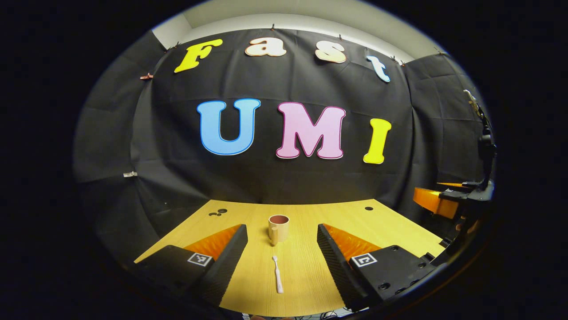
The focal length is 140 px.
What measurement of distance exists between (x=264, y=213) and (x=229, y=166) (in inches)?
13.09

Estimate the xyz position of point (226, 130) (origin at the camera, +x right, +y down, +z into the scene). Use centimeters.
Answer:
(-28.1, -18.4, 64.9)

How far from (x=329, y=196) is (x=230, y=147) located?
2.061 feet

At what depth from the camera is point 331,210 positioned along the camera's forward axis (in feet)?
2.372

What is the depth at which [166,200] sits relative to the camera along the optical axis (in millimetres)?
603

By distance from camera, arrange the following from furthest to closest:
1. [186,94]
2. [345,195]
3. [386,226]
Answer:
[345,195]
[186,94]
[386,226]

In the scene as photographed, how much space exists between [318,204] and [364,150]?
1.501ft

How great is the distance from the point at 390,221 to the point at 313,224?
0.428m

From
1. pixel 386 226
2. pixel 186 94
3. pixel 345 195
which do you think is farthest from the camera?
pixel 345 195

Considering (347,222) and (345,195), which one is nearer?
(347,222)

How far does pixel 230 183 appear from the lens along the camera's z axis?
2.419ft

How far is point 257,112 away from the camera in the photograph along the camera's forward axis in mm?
646

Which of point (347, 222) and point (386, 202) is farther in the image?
point (386, 202)

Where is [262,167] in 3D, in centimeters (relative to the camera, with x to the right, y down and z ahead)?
(-10.3, 2.1, 71.8)

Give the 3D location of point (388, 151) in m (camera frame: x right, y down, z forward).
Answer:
(0.689, -0.088, 0.744)

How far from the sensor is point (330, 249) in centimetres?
9.9

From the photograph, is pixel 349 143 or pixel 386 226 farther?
pixel 349 143

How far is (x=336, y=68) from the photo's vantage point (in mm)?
596

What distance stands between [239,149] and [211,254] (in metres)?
0.637

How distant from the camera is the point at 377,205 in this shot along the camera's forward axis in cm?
74.1

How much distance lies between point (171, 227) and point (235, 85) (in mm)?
995

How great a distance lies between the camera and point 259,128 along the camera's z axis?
664 millimetres

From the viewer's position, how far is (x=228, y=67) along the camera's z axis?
22.19 inches
